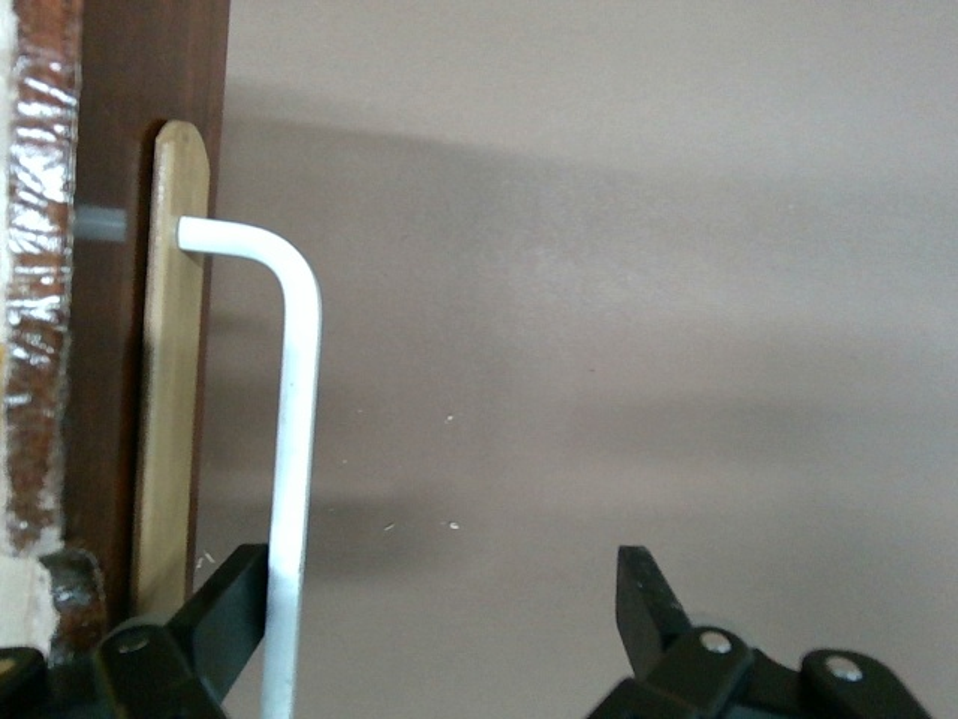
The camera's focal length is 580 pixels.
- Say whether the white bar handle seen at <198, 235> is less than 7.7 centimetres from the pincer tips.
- No.
